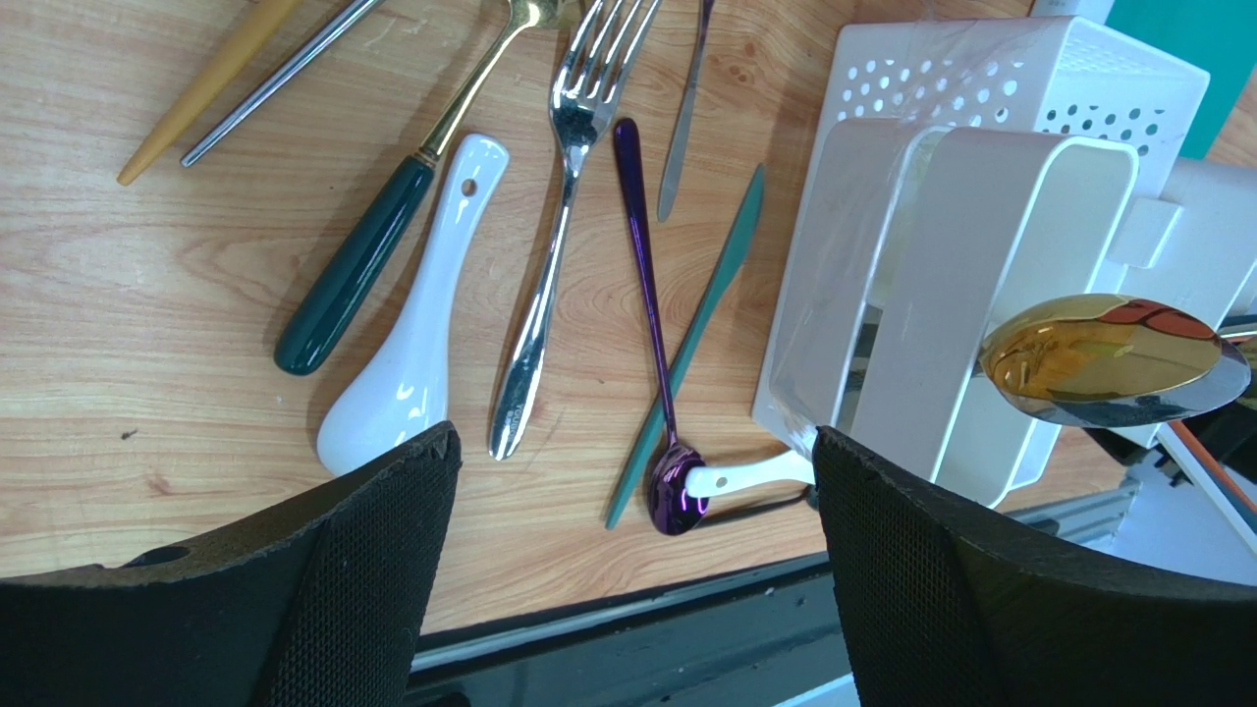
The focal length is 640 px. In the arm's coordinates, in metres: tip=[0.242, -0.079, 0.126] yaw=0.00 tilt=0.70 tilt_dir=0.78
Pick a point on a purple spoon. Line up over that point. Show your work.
Purple spoon: at (646, 296)
Spot straight below the gripper: (475, 300)
Error right in the image ≈ 0.076 m
Error up in the image ≈ -0.010 m
Image right, in the arm's axes = (cos(yaw), sin(yaw)) = (cos(0.00), sin(0.00)) = (1.000, 0.000)
Image up, in the arm's axes = (-sin(yaw), cos(yaw)) = (0.000, 1.000)
Move = error right × image right + error up × image up = 0.076 × (1.000, 0.000) + (-0.010) × (0.000, 1.000) = (0.076, -0.010) m
Goal = tip + move = (0.242, -0.079) + (0.076, -0.010) = (0.318, -0.089) m
Length of the move = √(0.076² + (-0.010)²) = 0.077 m
Lined up already (within 0.02 m)? 0.077 ≥ 0.02, so no
